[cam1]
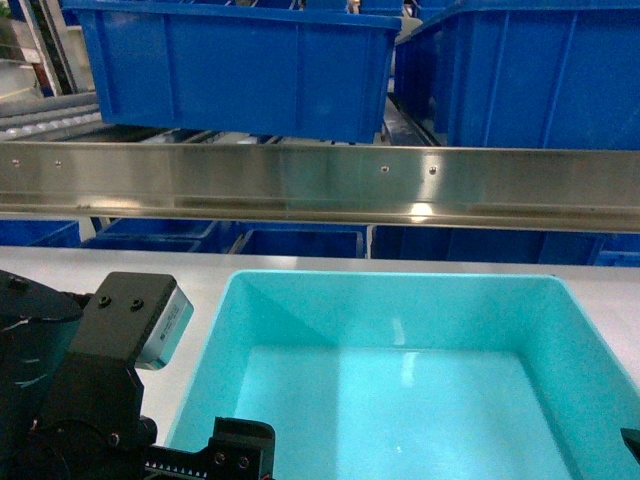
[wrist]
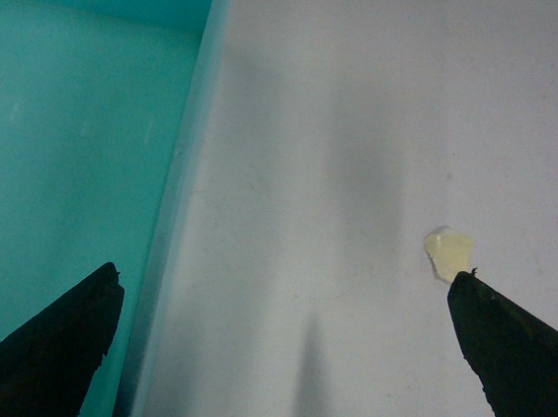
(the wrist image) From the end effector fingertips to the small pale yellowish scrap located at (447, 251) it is 0.127 m.
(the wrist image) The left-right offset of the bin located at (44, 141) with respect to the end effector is 0.111 m to the left.
